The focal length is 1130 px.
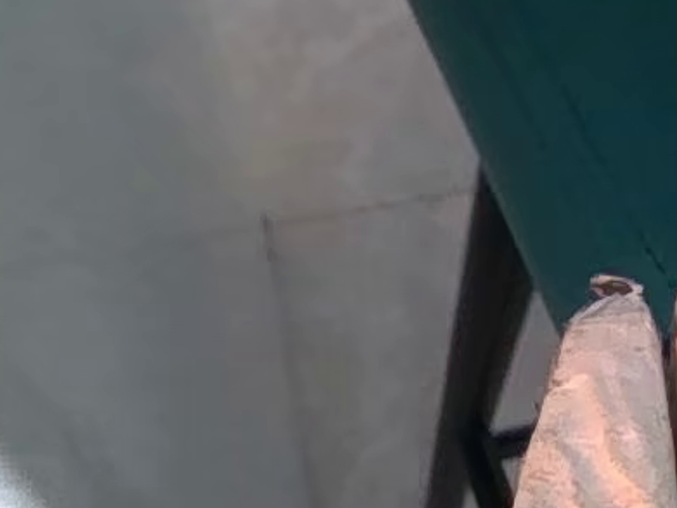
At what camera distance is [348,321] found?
1005 millimetres

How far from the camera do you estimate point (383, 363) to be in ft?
3.19

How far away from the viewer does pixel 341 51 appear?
1.23 meters

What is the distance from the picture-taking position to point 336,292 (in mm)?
1026

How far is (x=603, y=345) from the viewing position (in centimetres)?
12.1

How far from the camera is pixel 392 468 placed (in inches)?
35.67

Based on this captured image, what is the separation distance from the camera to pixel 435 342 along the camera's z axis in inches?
38.43

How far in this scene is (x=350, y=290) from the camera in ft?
3.36

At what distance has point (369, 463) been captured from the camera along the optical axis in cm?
91.1
